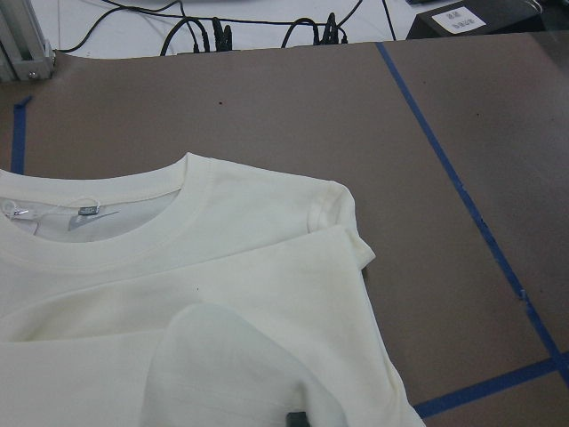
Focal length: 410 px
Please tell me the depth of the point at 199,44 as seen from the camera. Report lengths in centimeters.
63.3 cm
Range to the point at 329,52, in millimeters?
497 mm
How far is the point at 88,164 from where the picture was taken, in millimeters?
366 mm
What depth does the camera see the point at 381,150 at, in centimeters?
42.7 cm
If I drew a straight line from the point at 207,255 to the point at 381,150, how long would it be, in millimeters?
211 mm
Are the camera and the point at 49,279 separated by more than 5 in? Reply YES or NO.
YES
